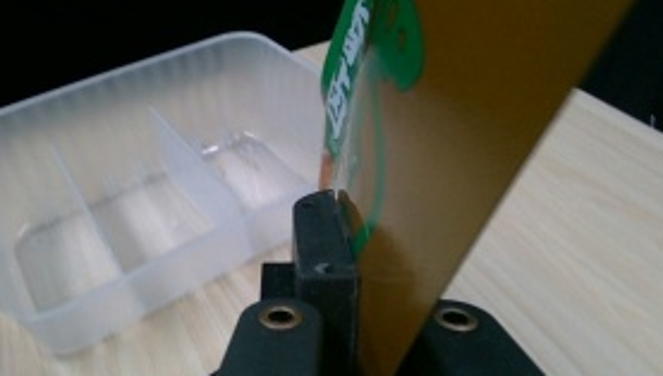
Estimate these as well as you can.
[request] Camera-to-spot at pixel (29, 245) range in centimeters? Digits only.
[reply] 35.0
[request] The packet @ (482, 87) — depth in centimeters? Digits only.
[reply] 5.0
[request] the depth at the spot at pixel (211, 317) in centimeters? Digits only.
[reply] 31.2
